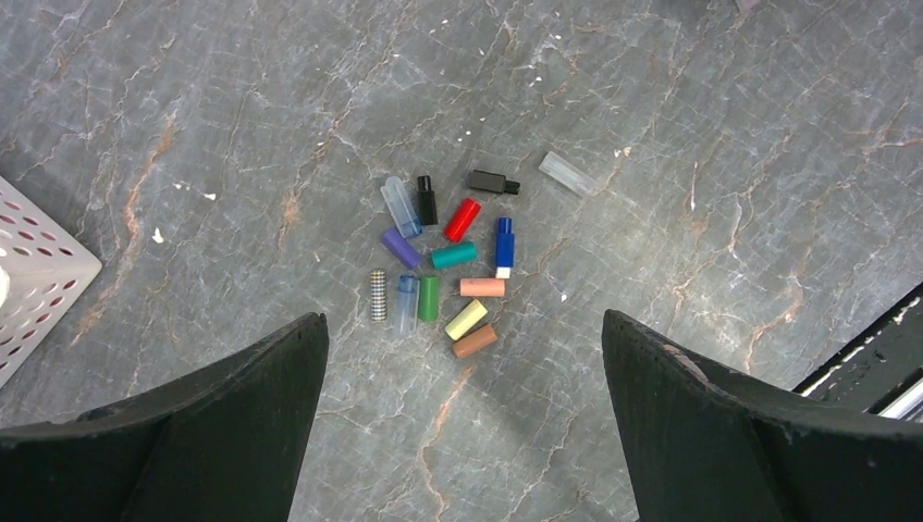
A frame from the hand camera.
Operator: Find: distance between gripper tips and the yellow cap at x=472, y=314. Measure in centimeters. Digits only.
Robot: 17.6
